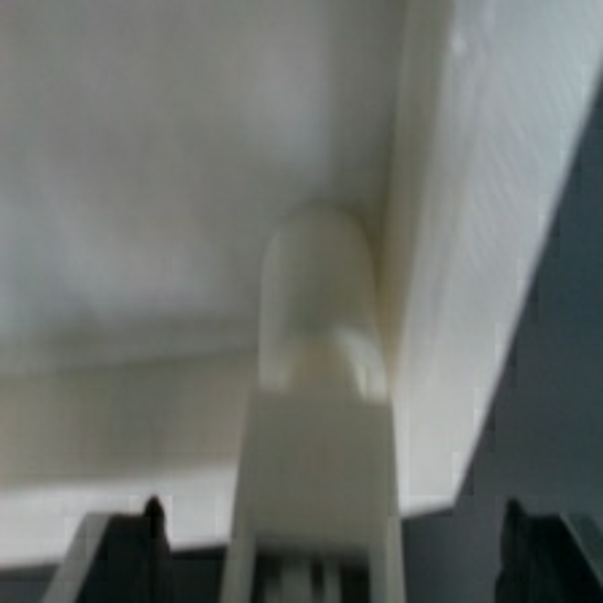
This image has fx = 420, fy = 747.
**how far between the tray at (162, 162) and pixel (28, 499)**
7.2 cm

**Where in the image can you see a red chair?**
No red chair in view, so I can't say.

